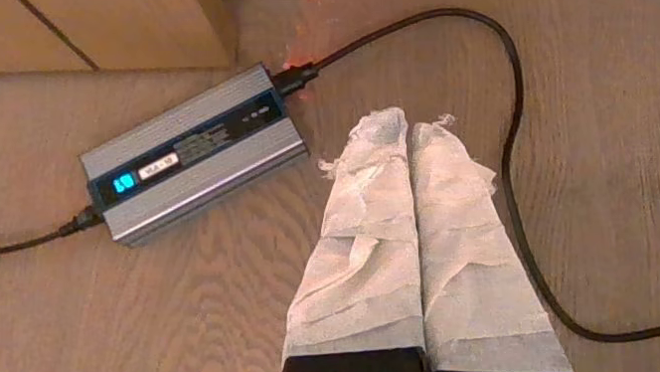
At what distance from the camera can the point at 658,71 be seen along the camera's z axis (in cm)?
71.5

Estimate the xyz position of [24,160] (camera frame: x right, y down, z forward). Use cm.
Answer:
(-35.7, -3.0, 76.1)

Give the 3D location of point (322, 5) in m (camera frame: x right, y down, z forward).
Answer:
(-0.009, -0.217, 0.772)

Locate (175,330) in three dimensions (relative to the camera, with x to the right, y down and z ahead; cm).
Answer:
(-16.5, 15.4, 70.0)

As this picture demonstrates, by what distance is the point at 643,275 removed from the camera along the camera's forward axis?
66.7 centimetres

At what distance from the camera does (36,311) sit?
71.9 centimetres

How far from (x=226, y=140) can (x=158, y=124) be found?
76 millimetres

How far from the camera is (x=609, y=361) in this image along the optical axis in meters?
0.65

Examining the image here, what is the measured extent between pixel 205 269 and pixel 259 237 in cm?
6.8

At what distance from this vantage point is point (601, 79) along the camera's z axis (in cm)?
71.9

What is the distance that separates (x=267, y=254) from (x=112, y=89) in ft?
0.91

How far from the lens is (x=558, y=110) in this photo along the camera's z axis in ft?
2.35

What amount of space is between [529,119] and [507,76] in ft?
0.19

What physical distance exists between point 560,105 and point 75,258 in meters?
0.57

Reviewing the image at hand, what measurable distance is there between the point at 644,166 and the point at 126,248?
22.58 inches

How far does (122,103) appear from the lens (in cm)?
76.6

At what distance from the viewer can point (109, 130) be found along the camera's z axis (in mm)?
760

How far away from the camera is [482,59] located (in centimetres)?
73.7
